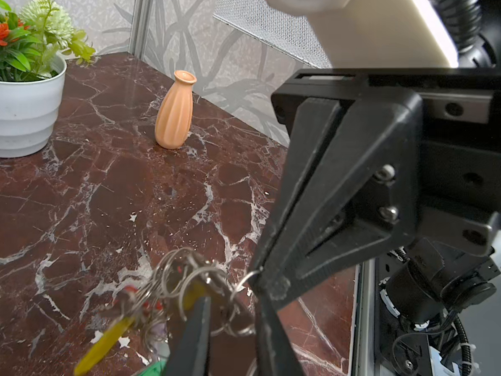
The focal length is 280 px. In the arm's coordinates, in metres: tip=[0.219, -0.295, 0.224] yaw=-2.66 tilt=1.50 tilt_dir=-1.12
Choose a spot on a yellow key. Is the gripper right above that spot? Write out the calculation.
Yellow key: pixel (81, 369)
Where the gripper would land: below the image
Offset right in the image: about -0.060 m
Offset up in the image: about 0.058 m
Image right, in the arm's axes = (cos(yaw), sin(yaw)) = (cos(-2.66), sin(-2.66)) = (-0.886, -0.463)
Image up, in the arm's axes = (-sin(yaw), cos(yaw)) = (0.463, -0.886)
Move = offset right * image right + offset up * image up = -0.060 * (-0.886, -0.463) + 0.058 * (0.463, -0.886) = (0.080, -0.024) m
Target = tip + move = (0.219, -0.295) + (0.080, -0.024) = (0.299, -0.319) m
Distance to move = sqrt(0.080^2 + (-0.024)^2) = 0.084 m
Lined up (within 0.02 m)? 0.084 >= 0.02, so no
